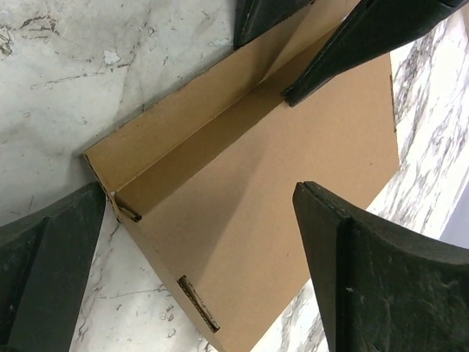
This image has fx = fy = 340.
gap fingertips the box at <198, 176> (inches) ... 0.2
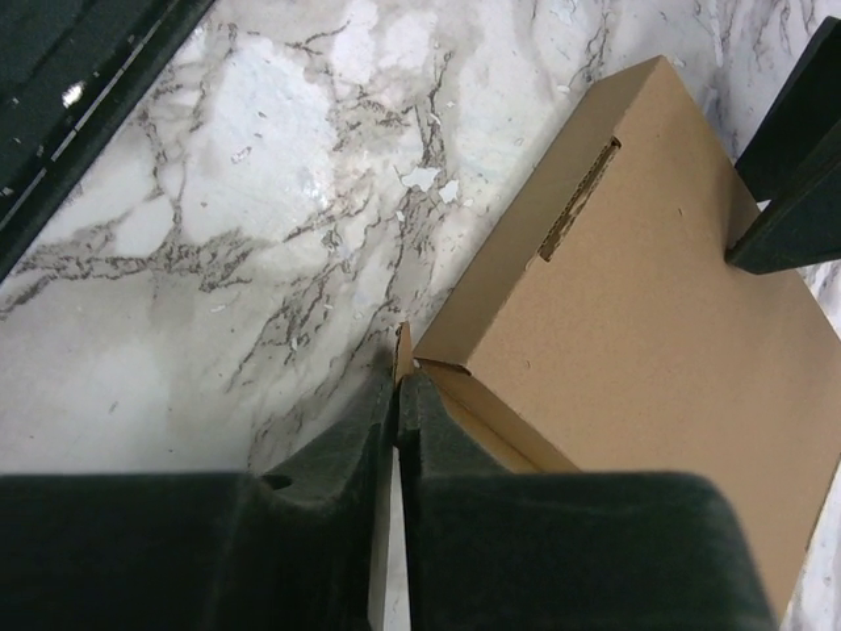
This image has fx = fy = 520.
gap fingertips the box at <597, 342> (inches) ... 2.4
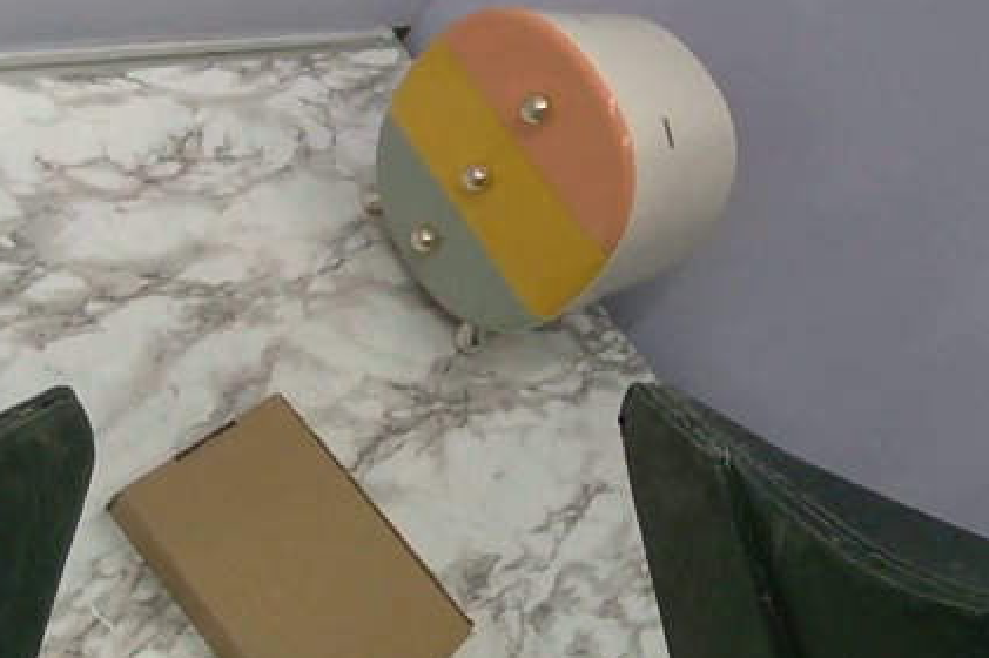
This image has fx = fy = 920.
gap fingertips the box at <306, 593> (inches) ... 16.9
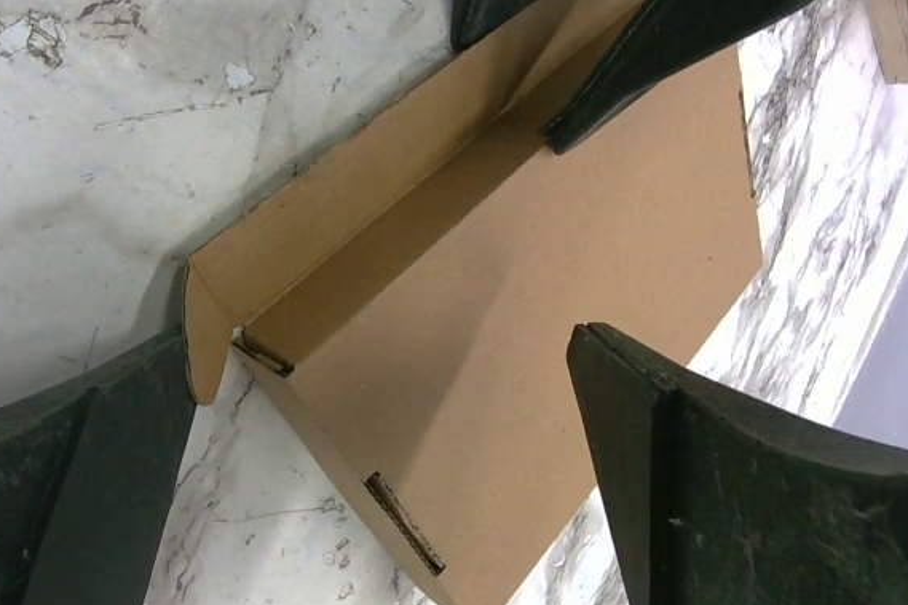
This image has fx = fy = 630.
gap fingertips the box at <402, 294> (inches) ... 0.4
